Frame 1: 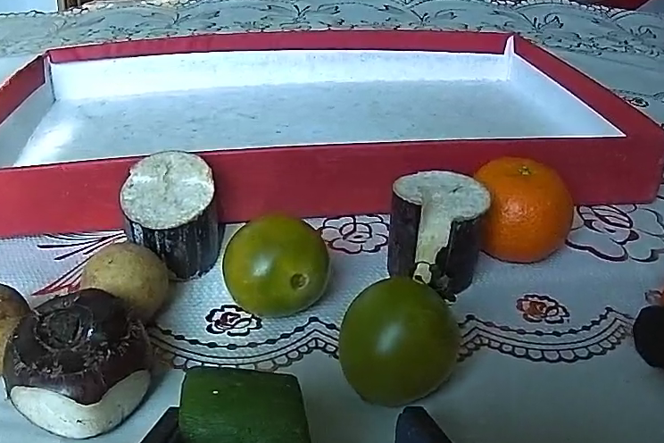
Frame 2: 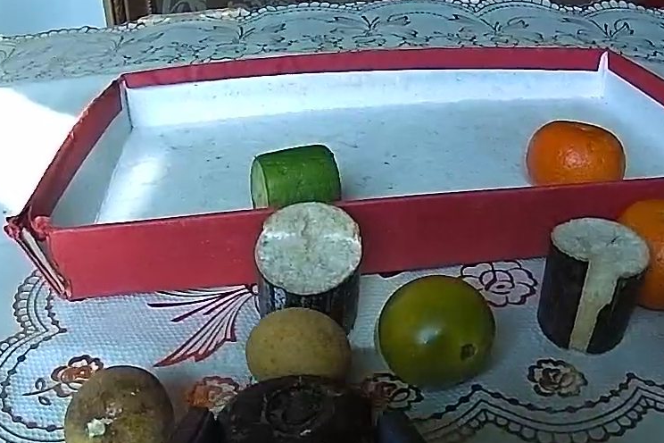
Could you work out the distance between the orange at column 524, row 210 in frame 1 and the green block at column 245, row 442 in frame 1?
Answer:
14.3 centimeters.
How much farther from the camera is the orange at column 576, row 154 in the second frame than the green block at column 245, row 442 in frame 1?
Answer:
12.6 centimeters.
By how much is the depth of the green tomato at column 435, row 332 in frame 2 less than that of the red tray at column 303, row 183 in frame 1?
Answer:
7.1 centimeters.
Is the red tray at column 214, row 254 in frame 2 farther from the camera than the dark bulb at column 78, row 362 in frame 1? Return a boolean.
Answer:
True
